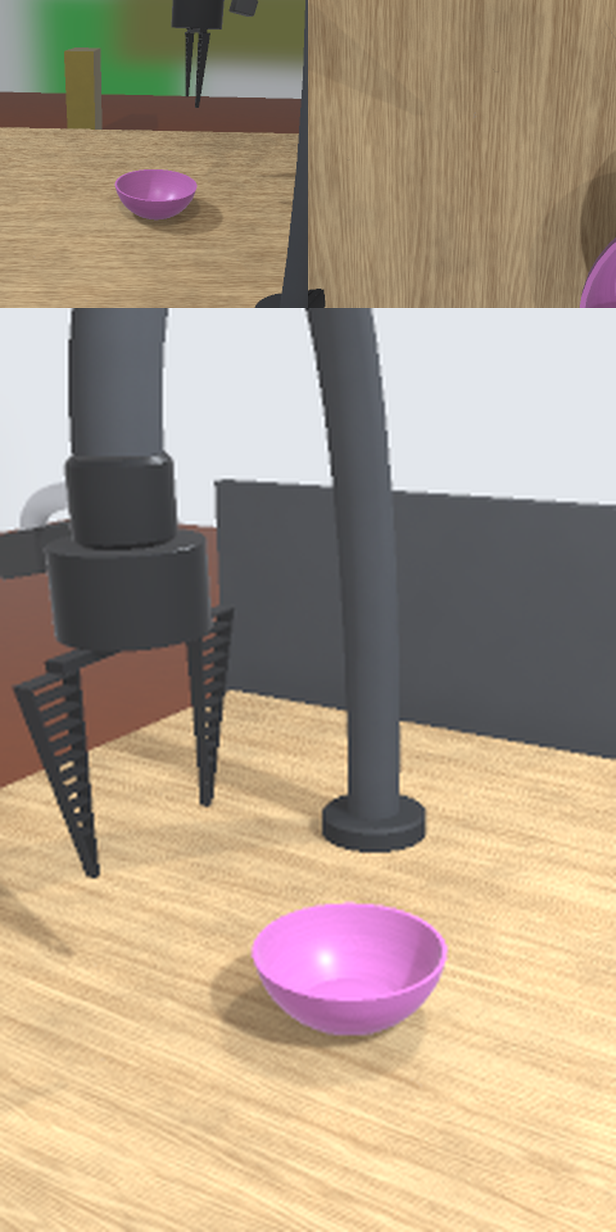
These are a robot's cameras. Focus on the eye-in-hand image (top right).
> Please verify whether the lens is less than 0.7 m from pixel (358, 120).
yep
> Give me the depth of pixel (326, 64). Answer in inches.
~11.3 in
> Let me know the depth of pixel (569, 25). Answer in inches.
~10.7 in
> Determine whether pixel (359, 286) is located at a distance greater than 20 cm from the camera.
yep
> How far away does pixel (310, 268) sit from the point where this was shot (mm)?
~310 mm
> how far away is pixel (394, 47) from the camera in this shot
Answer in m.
~0.282 m
